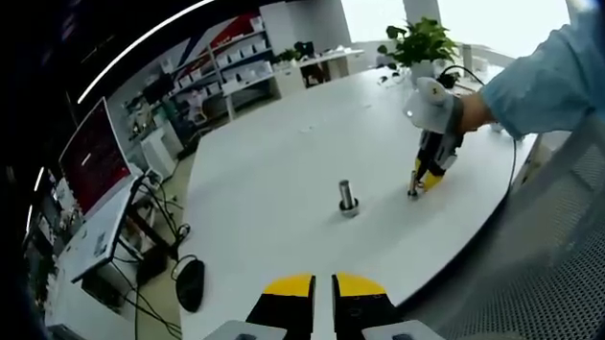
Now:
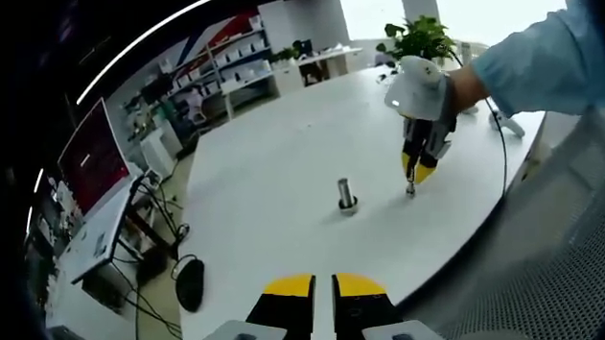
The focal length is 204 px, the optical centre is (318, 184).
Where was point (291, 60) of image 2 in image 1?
[293, 61]
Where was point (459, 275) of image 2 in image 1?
[459, 276]
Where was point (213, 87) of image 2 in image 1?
[214, 88]
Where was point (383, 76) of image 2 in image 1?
[384, 78]
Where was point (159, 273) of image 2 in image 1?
[159, 273]
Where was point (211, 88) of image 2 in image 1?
[212, 89]
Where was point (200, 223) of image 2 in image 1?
[201, 223]
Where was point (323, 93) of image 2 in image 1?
[325, 95]
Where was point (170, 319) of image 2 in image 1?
[169, 319]
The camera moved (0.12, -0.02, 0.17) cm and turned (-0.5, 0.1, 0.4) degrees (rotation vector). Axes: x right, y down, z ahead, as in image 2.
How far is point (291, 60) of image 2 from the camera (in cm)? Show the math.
Match in image 1: (293, 61)
Lens distortion: too large to triangulate
Depth by eye ≈ 270.6 cm
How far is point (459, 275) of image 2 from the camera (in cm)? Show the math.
Match in image 1: (459, 276)
Lens distortion: too large to triangulate
Depth by eye ≈ 22.3 cm
